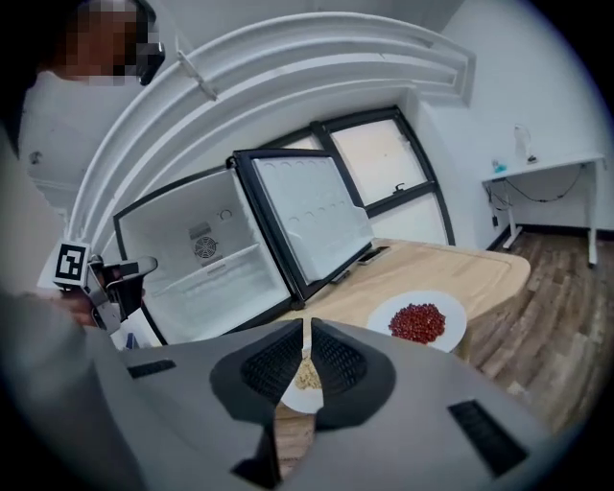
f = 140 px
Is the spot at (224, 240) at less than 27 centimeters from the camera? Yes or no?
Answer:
No
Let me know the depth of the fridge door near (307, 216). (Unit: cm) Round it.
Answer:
43 centimeters
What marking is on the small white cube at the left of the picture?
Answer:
It has a black and white square fiducial marker, like a simple QR code.
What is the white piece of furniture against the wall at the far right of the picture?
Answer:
It is a white table or desk.
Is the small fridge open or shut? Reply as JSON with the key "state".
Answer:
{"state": "open"}
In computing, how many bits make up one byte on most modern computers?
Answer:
Eight bits
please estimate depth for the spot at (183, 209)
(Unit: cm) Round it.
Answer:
40 centimeters
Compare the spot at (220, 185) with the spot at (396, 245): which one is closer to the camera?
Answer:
The spot at (220, 185)
